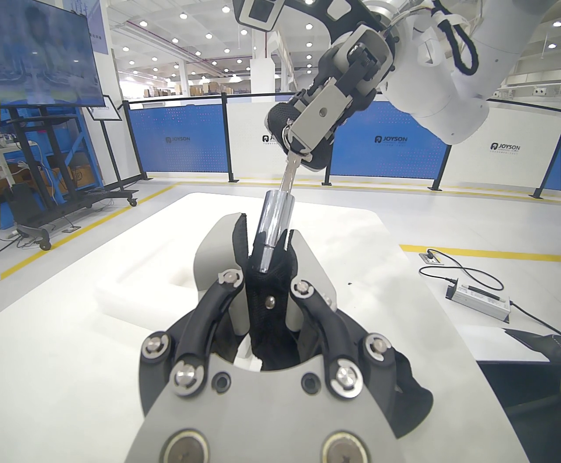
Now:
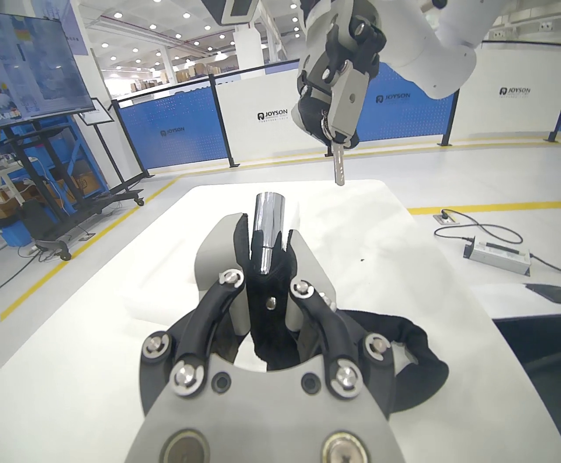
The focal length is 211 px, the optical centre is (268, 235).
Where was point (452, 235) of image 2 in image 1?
[437, 275]
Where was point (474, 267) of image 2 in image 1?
[455, 308]
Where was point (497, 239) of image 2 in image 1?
[479, 283]
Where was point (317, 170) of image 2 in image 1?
[314, 195]
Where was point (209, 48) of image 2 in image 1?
[226, 69]
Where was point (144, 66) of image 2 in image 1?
[160, 75]
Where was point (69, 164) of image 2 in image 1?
[68, 154]
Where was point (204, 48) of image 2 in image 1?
[220, 69]
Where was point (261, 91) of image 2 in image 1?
hidden
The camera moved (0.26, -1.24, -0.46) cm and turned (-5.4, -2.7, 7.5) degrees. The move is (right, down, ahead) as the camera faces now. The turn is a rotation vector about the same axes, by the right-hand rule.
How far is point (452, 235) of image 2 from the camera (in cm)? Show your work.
Same point in image 1: (437, 275)
Lens distortion: too large to triangulate
Estimated depth ≈ 122.3 cm
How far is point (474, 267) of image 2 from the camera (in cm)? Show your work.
Same point in image 1: (455, 308)
Lens distortion: too large to triangulate
Estimated depth ≈ 100.0 cm
